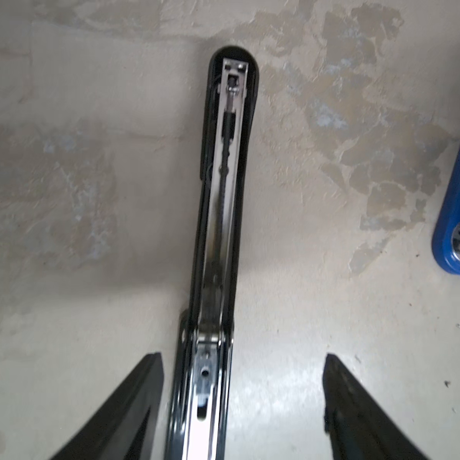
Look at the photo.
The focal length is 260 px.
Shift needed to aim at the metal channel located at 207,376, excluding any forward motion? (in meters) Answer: 0.015 left, 0.036 down
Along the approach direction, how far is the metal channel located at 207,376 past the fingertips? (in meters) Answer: 0.022
